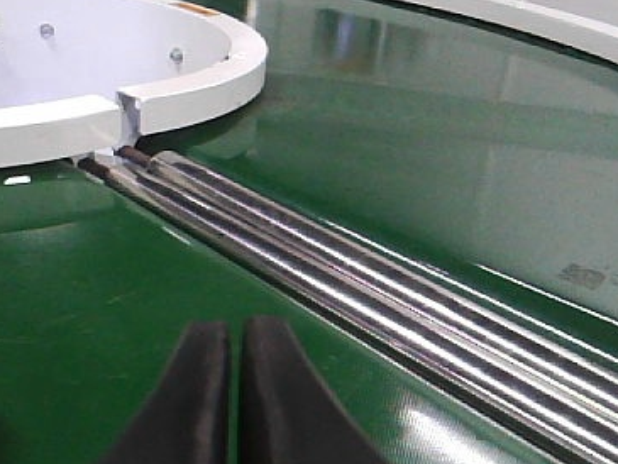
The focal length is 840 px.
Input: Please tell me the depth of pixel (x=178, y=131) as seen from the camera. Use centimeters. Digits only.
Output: 73.6
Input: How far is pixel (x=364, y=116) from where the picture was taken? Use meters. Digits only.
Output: 0.829
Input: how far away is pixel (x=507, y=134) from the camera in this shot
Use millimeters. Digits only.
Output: 817
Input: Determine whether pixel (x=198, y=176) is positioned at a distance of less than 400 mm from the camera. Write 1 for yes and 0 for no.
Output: 0
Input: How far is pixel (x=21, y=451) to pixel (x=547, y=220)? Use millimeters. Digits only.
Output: 425
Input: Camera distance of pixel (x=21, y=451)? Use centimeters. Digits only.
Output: 35.1
